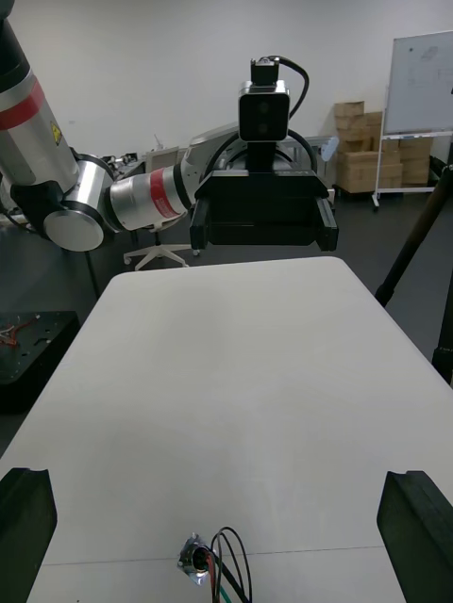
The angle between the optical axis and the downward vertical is 63°.
